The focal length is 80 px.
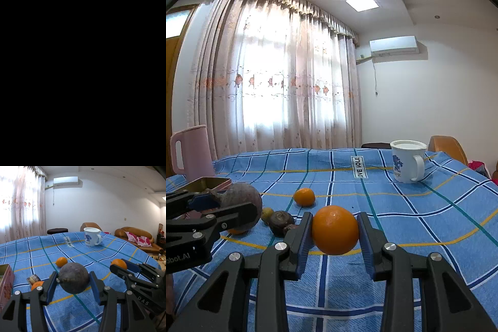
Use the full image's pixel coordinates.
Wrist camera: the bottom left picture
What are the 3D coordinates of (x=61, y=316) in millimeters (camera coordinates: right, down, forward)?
(-37, 127, 101)

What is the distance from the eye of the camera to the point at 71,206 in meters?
2.240

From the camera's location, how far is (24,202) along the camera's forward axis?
109.1 cm

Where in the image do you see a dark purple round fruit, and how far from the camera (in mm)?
(74, 278), 94 mm

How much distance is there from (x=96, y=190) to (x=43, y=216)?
1924 millimetres

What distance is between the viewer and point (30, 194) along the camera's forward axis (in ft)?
3.993

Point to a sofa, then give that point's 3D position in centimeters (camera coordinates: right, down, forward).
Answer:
(138, 231), at (206.0, -65.3, 228.4)

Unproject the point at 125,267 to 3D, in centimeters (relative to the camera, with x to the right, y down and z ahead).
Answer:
(9.3, 3.7, 14.6)

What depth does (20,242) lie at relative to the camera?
33.6 cm

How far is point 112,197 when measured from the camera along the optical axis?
7.183 ft

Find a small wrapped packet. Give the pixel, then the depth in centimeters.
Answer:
(33, 279), 15.0 centimeters

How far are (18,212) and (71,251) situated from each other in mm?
1463

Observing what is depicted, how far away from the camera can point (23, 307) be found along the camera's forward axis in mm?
42

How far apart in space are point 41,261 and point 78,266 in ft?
0.753

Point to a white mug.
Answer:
[91, 238]

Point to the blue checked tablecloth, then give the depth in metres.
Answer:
(37,253), 0.337 metres

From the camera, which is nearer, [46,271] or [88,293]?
[88,293]

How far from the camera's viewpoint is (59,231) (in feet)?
6.459

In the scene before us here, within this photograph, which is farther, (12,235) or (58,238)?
(12,235)

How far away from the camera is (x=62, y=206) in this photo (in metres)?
2.203

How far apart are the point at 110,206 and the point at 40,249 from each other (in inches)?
106.75

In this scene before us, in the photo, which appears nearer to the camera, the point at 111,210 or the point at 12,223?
the point at 12,223
